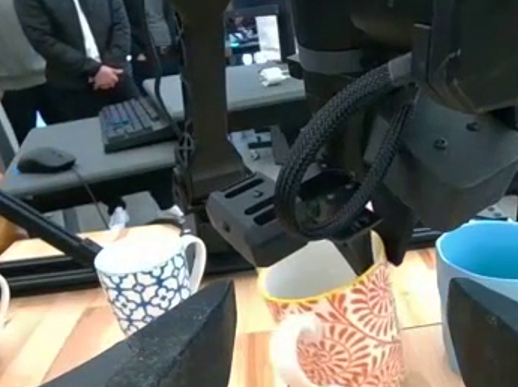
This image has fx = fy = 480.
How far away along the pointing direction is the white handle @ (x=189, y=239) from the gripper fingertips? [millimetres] 357 millimetres
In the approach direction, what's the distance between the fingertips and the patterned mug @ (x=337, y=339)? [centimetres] 16.0 centimetres
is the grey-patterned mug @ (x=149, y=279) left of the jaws yes
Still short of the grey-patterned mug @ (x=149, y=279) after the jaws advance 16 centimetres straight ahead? yes
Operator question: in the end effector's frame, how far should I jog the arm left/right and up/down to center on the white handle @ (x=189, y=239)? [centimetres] 12.6 centimetres left; 14.6 centimetres down
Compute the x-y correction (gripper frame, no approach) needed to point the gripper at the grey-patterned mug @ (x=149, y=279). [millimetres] 151 millimetres left; 159 millimetres down
